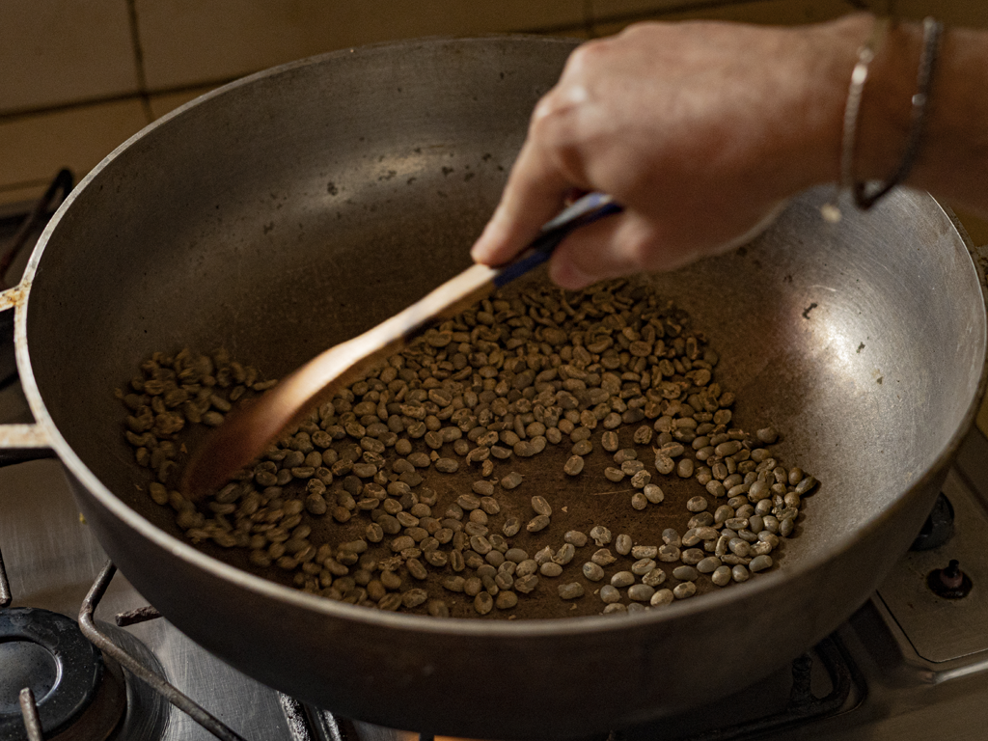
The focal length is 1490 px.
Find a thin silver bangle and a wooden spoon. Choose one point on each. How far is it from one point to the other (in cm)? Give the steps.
Thin silver bangle: at (854, 109), depth ≈ 47.0 cm
Wooden spoon: at (363, 356), depth ≈ 62.0 cm
Difference in the image plane ≈ 18.5 cm
Depth difference = 62.0 − 47.0 = 15.0 cm
Total distance = √(difference in the image plane² + depth difference²) = √(18.5² + 15.0²) = 23.8 cm
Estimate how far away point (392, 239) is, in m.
0.783
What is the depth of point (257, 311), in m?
0.752
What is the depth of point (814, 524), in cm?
66.4
